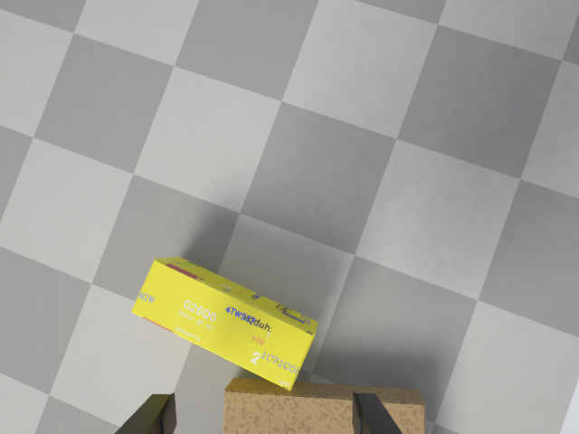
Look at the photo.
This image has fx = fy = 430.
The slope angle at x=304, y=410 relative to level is 0°.
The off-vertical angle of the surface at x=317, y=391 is 0°.
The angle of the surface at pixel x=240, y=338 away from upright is 90°.
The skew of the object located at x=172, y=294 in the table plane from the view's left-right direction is 24°.
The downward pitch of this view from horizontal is 83°.
